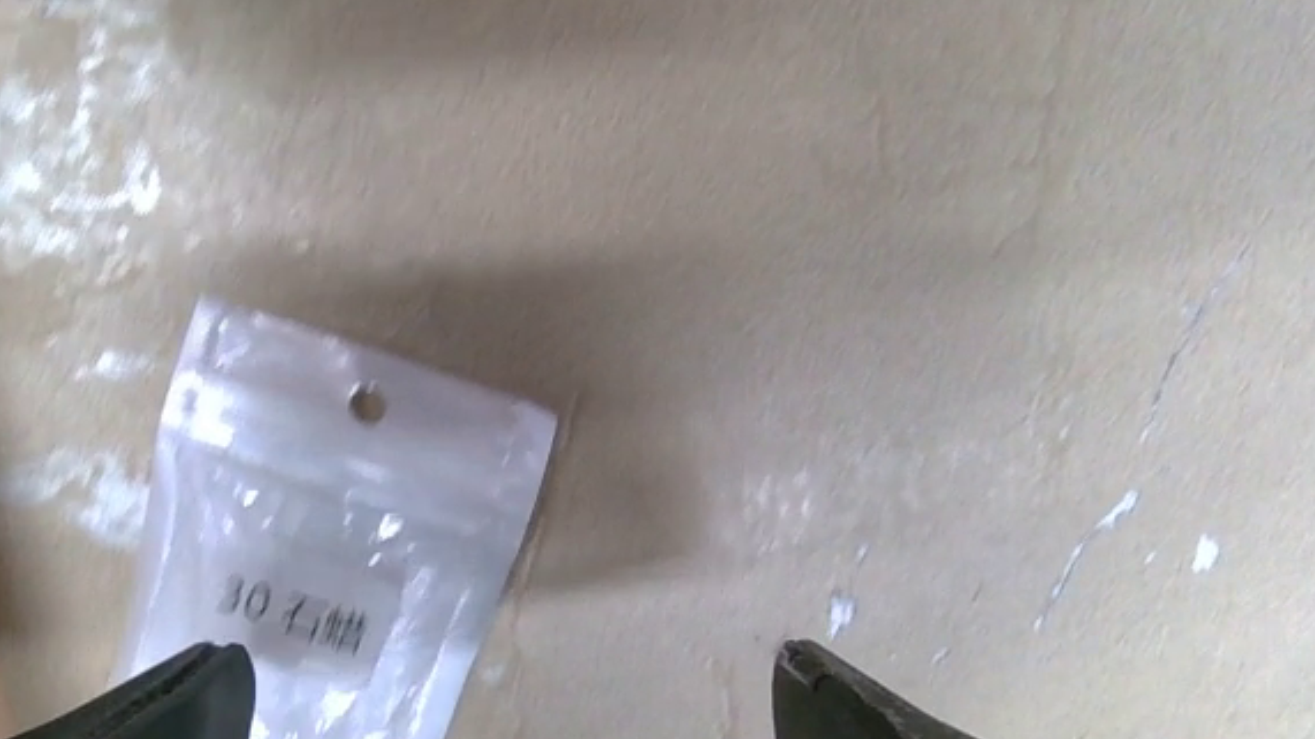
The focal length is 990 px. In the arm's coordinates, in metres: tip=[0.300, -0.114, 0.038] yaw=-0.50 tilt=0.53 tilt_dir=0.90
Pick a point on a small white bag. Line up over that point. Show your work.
Small white bag: at (346, 466)
Going straight down, the gripper lands at: (502, 611)
Error right in the image ≈ -0.024 m
Error up in the image ≈ 0.026 m
Image right, in the arm's axes = (cos(yaw), sin(yaw)) = (cos(-0.50), sin(-0.50)) = (0.878, -0.479)
Image up, in the arm's axes = (-sin(yaw), cos(yaw)) = (0.479, 0.878)
Move = error right × image right + error up × image up = -0.024 × (0.878, -0.479) + 0.026 × (0.479, 0.878) = (-0.009, 0.034) m
New position = tip + move = (0.300, -0.114) + (-0.009, 0.034) = (0.291, -0.080) m
Length of the move = √((-0.009)² + 0.034²) = 0.035 m
Lined up to begin with (within 0.02 m)? 0.035 ≥ 0.02, so no
